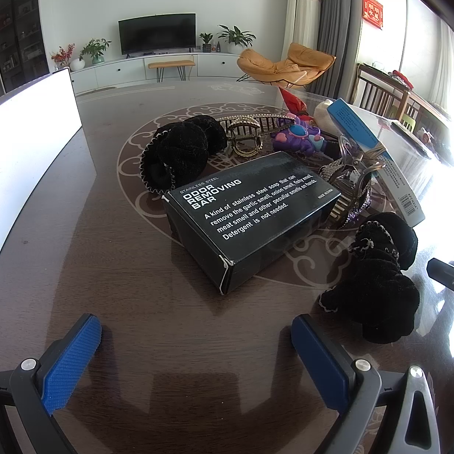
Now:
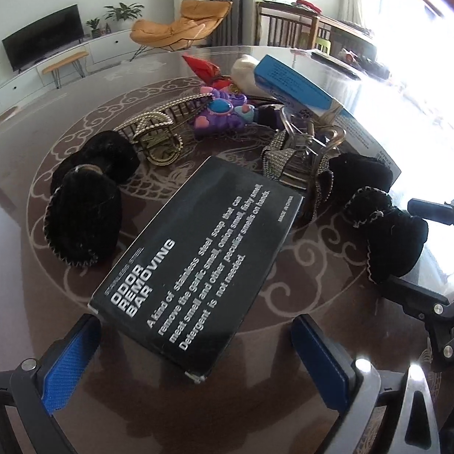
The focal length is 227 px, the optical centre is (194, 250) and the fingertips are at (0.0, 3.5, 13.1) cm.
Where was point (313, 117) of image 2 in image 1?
[362, 151]
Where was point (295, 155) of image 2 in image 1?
[344, 172]
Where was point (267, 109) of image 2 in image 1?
[333, 144]
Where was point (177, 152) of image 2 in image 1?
[257, 150]
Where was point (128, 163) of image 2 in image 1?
[219, 141]
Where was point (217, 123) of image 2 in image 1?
[292, 142]
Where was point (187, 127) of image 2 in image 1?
[269, 140]
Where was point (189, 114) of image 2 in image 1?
[273, 129]
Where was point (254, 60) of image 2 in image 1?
[331, 102]
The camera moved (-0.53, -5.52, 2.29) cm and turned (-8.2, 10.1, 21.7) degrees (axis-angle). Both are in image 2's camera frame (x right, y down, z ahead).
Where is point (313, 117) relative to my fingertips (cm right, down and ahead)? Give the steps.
Same point in image 1: (362, 151)
Lens distortion: too large to triangulate
Estimated depth ≈ 11.9 cm
Right of the camera ≈ 8.1 cm
Down from the camera ≈ -9.1 cm
Offset = (right, down, depth) − fingertips = (8.1, -9.1, 11.9) − (0.0, 3.5, 13.1) = (8.1, -12.6, -1.2) cm
If I closed now, would that point be between the fingertips? no
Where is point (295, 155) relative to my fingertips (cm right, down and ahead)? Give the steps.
Same point in image 1: (344, 172)
Lens distortion: too large to triangulate
Estimated depth ≈ 11.9 cm
Right of the camera ≈ 6.1 cm
Down from the camera ≈ -5.7 cm
Offset = (right, down, depth) − fingertips = (6.1, -5.7, 11.9) − (0.0, 3.5, 13.1) = (6.1, -9.2, -1.2) cm
If I closed now, would that point be between the fingertips? no
